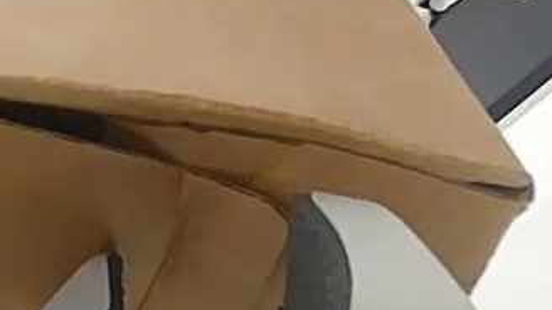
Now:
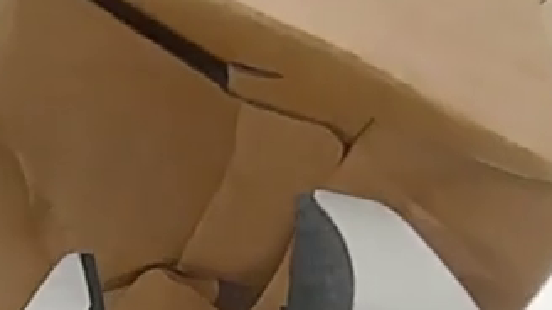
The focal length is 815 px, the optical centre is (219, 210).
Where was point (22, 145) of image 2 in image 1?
moved
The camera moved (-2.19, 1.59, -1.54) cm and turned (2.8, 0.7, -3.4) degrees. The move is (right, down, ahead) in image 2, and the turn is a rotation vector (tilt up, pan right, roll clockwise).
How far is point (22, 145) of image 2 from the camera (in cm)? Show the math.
In image 1: it moved, so can't triangulate
Depth by eye ≈ 13.2 cm
